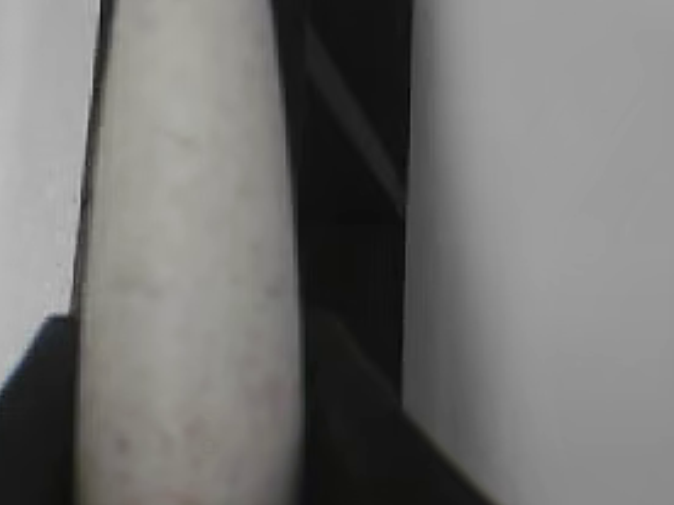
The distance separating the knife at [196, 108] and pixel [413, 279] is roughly 193 millimeters.
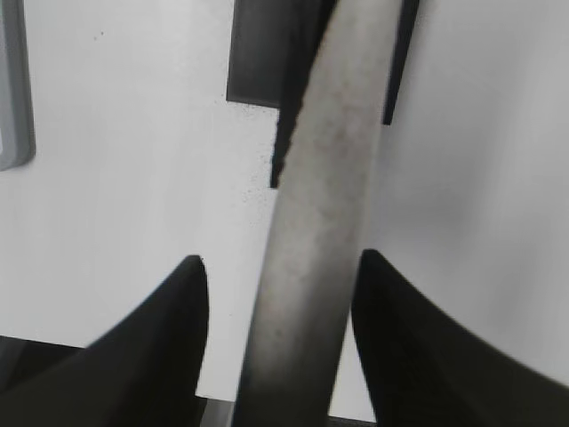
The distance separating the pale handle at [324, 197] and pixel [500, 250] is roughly 193 millimeters.
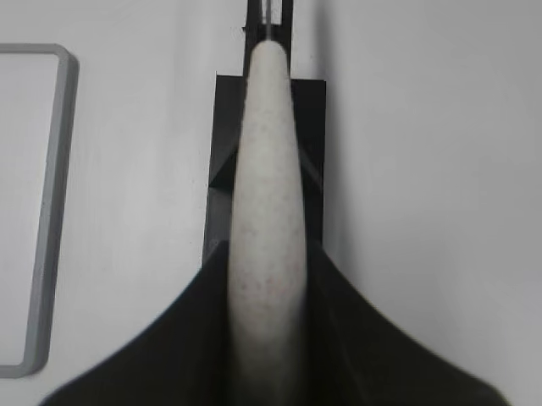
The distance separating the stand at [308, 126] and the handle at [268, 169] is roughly 189 millimeters.
